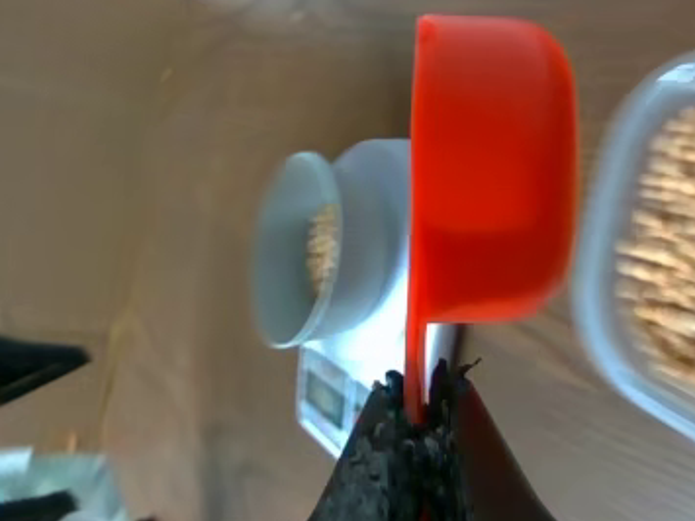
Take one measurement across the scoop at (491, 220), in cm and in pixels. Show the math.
Real span ≈ 2.8 cm
Edges: (412, 218), (573, 223)
Span in pixels = √((573 − 412)² + (223 − 218)²) = 161 px
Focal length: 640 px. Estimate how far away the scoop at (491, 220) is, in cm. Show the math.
Depth = focal length × real span ÷ span in pixels = 640 × 2.8 ÷ 161 = 11.1 cm
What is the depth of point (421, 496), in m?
0.070
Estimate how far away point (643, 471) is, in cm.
26.9
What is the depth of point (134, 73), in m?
1.051
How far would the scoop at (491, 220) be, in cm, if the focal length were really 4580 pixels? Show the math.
Depth = focal length × real span ÷ span in pixels = 4580 × 2.8 ÷ 161 = 79.7 cm
